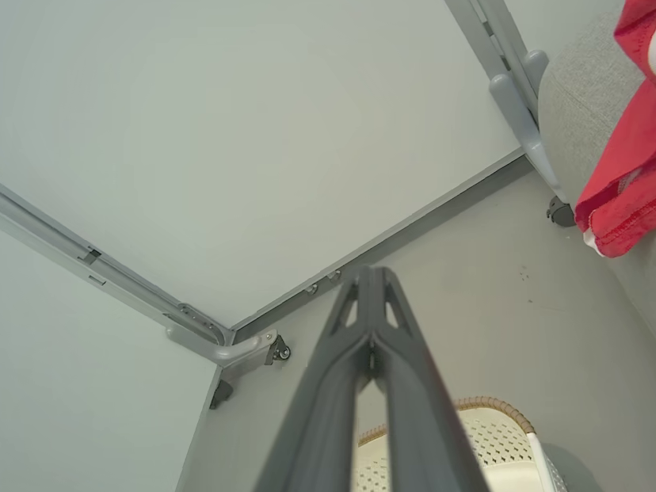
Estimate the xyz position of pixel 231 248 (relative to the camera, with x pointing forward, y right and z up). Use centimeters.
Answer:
(102.8, -24.6, -0.6)

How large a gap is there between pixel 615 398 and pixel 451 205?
61.2cm

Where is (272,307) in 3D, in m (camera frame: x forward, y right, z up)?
(1.157, -0.163, -0.180)

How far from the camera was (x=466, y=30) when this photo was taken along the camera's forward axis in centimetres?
68.7

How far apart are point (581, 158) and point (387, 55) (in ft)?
1.548

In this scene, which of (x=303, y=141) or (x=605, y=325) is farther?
(x=303, y=141)

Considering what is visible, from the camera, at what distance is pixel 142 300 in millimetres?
1046

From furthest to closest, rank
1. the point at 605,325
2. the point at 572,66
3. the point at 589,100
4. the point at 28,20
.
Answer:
the point at 28,20, the point at 605,325, the point at 572,66, the point at 589,100

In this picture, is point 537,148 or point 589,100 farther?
point 537,148

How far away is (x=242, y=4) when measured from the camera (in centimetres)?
69.7

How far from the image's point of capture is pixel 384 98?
30.36 inches

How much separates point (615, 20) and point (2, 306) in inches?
42.61

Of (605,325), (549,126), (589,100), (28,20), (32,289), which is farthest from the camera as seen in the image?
(32,289)

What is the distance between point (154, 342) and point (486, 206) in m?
0.895

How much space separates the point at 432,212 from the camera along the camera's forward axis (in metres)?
1.021

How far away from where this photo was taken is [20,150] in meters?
0.896

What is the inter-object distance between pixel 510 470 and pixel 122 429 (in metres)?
0.790

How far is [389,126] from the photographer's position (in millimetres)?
803

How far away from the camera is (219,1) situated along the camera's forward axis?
0.697 m

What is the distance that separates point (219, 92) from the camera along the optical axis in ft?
2.600

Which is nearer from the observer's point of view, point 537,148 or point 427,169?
point 537,148

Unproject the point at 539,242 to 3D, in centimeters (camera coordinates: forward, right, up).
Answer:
(71.3, 40.8, 0.8)

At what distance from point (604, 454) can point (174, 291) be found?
107.0 centimetres
